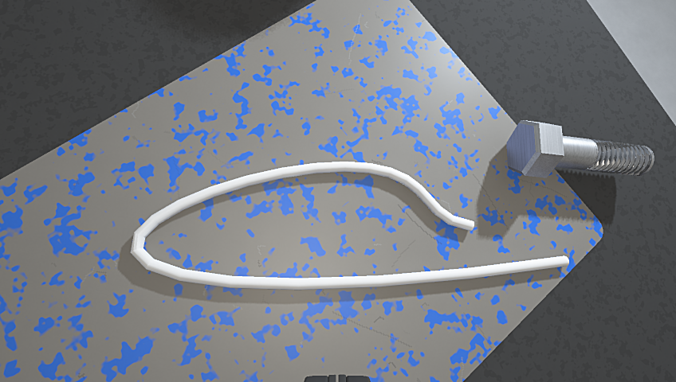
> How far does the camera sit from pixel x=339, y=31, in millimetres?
247 millimetres.
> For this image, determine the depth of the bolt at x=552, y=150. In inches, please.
8.4 inches.
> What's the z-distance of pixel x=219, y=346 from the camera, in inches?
7.6 inches.
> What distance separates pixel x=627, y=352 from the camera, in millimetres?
226 millimetres.
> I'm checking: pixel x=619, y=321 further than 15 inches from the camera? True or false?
False.
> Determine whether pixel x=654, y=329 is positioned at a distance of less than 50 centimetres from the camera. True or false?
True.
